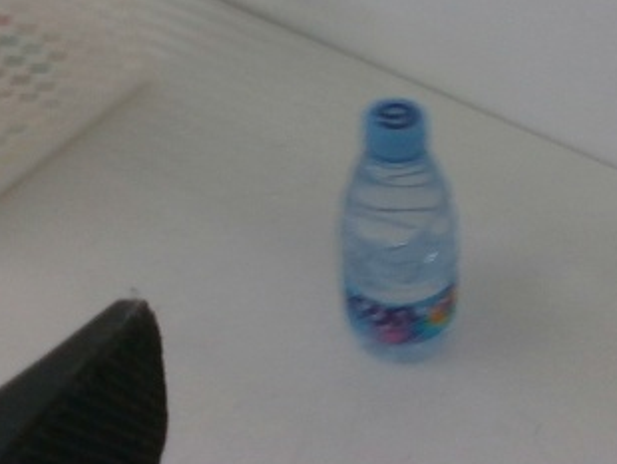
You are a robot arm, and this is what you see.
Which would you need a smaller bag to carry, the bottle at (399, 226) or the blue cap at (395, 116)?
the blue cap

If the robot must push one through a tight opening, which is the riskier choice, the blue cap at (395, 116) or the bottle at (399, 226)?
the bottle

